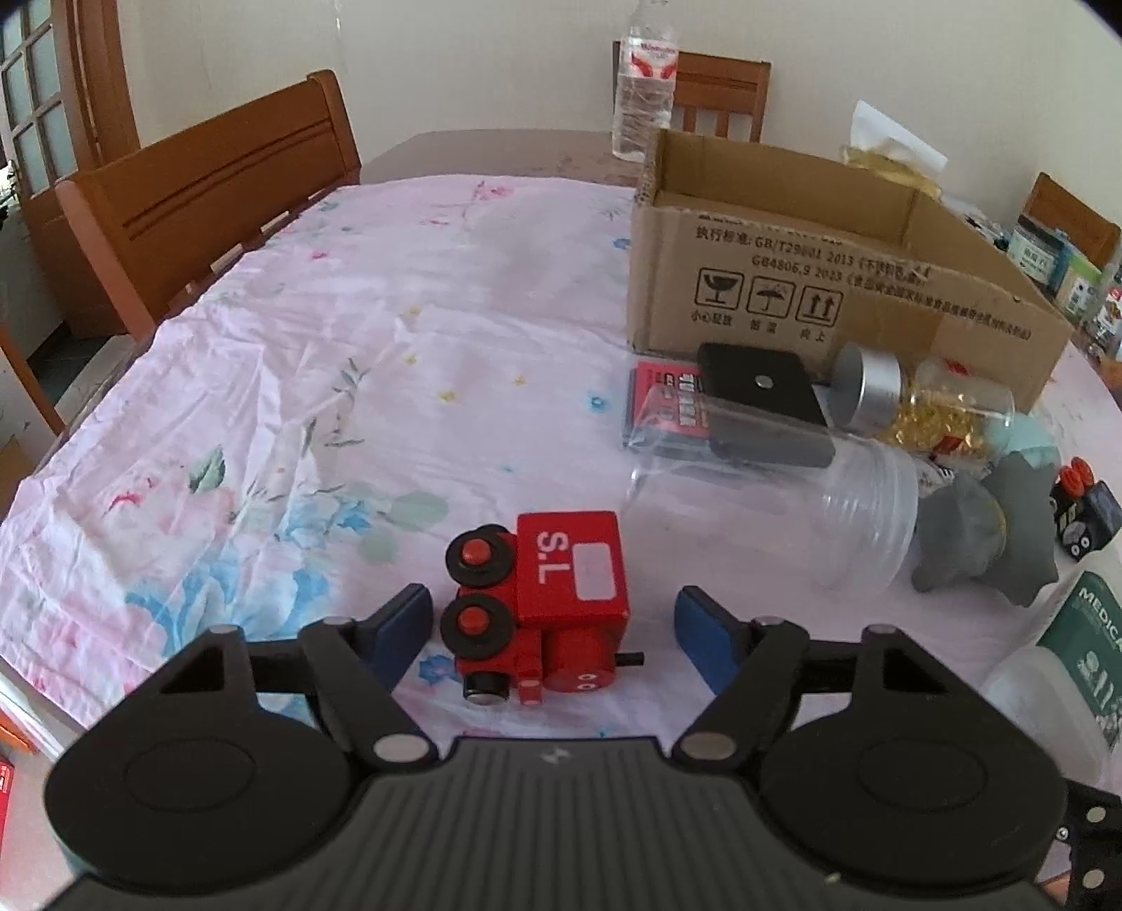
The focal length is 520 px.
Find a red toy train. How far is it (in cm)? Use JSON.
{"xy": [539, 612], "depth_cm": 12.7}
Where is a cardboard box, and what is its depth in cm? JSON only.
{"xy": [754, 244], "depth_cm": 19.3}
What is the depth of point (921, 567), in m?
0.158
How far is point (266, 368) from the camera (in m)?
0.238
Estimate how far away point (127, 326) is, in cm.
33.1
